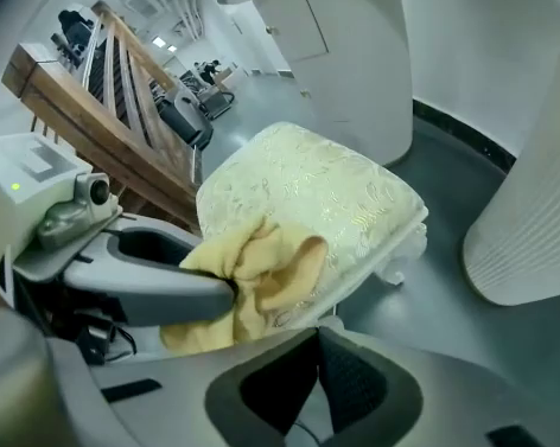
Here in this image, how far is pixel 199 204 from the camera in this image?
1.132 feet

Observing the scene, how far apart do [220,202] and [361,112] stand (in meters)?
0.498

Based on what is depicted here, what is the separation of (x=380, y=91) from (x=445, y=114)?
1.507 ft

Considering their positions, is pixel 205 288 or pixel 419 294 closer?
pixel 205 288

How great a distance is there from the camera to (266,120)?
155.2 cm

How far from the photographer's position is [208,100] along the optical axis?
2.233 meters

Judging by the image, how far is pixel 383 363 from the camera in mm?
48

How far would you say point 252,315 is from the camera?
4.70 inches

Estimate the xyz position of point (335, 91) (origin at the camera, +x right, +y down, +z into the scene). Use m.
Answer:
(0.143, -0.394, 0.456)

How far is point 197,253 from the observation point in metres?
0.117

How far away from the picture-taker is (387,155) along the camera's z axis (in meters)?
0.600

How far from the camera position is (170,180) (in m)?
0.810

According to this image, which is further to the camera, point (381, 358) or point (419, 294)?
point (419, 294)

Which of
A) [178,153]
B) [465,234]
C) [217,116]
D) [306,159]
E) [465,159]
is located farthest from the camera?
[217,116]

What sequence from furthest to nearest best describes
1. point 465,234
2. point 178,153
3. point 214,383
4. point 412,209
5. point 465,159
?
point 178,153 > point 465,159 > point 465,234 > point 412,209 > point 214,383

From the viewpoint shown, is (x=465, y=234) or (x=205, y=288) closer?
(x=205, y=288)

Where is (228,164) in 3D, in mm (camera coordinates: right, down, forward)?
(-104, -117, 357)

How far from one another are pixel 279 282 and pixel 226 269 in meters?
0.039

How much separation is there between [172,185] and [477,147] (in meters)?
1.373

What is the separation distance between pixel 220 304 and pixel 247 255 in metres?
0.036

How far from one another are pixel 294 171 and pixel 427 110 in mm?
909

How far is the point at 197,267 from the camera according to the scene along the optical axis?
114 millimetres

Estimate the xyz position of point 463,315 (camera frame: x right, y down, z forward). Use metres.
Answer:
(0.513, 0.261, 0.302)
